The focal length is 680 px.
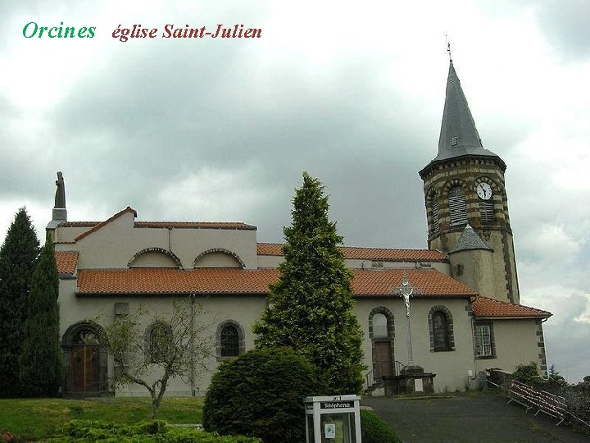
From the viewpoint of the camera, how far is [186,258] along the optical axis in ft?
112

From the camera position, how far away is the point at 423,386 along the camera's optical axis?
29.4 m

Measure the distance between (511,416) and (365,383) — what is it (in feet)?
28.8

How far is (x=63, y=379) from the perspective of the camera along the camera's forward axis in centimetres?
2762

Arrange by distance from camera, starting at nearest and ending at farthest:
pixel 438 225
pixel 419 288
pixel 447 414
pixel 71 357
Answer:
pixel 447 414 < pixel 71 357 < pixel 419 288 < pixel 438 225

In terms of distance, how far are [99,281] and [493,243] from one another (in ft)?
82.1

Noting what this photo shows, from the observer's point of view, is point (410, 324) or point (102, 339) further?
point (410, 324)

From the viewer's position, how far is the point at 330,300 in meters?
22.3

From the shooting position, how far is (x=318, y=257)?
22.5 meters

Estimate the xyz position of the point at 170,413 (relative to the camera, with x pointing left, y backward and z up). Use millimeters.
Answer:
(4109, -22422, -6360)

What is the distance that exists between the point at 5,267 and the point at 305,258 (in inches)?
526

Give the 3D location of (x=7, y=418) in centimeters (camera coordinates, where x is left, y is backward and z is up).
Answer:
(847, -1997, -581)

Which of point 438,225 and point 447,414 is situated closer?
point 447,414

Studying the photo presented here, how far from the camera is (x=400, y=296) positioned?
3375 centimetres

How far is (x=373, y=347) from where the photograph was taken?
109ft

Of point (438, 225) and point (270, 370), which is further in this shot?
point (438, 225)

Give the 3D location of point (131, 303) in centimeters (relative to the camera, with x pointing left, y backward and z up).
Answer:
(729, -3020, -367)

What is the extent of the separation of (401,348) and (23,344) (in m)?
17.4

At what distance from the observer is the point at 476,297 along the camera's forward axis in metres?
37.4

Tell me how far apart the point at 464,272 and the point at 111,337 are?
23.6 meters

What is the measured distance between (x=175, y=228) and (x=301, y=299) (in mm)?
13799

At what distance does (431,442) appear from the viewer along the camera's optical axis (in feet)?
67.3

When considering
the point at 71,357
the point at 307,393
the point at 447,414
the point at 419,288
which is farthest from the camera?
the point at 419,288
